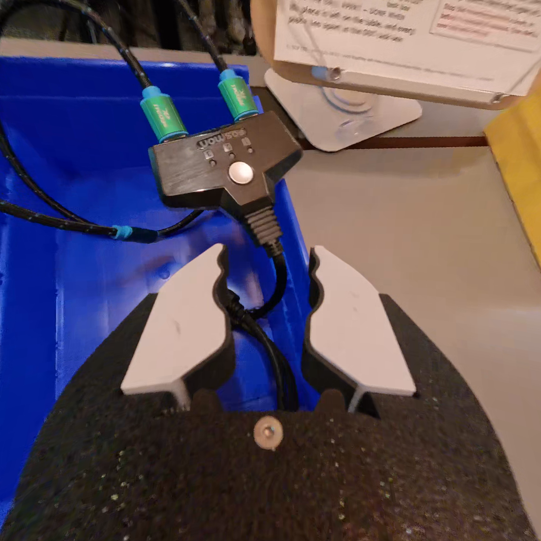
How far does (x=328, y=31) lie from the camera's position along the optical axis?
0.203 metres

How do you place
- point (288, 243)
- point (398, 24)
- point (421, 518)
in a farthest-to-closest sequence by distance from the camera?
point (398, 24), point (288, 243), point (421, 518)

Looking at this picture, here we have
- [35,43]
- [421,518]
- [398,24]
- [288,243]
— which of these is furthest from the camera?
[35,43]

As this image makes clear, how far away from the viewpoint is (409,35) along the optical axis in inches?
8.46

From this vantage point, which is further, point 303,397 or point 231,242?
point 231,242

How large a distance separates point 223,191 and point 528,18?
338mm

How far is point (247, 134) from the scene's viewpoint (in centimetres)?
15.6

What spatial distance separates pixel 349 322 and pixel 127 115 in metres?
0.263

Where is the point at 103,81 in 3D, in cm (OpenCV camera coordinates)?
(-13.4, -15.2, 19.1)

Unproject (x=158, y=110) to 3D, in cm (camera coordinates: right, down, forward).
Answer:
(-6.9, -9.9, 14.7)

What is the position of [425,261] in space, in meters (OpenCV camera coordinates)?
(0.195, -0.012, 0.303)

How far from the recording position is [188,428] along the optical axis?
5.0 centimetres

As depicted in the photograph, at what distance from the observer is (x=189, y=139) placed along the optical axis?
0.147 meters

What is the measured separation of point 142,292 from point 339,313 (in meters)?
0.208

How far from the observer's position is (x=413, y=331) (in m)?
0.077

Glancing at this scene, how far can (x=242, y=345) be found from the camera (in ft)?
0.750

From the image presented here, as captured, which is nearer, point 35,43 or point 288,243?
point 288,243

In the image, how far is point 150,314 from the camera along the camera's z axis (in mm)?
82

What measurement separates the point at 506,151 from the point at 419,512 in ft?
1.719

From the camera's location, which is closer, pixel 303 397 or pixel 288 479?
pixel 288 479

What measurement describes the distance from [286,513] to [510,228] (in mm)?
470

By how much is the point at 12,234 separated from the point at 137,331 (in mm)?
194

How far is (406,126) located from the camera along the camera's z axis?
0.376 meters
